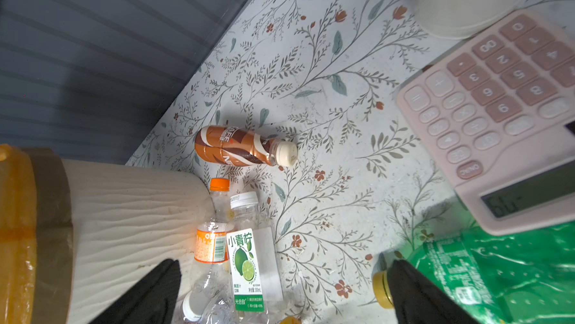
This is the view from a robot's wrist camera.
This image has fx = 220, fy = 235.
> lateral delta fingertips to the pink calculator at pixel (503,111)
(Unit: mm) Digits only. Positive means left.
-177
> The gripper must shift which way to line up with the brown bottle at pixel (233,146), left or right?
left
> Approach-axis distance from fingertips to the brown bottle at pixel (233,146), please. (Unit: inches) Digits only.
8.6
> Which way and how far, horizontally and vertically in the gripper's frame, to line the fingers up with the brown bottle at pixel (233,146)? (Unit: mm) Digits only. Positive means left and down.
71, 51
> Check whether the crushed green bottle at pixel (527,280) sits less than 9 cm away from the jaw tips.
no
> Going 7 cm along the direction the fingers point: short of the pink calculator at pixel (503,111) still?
yes
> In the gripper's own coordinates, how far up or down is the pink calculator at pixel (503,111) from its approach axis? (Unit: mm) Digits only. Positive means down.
-34
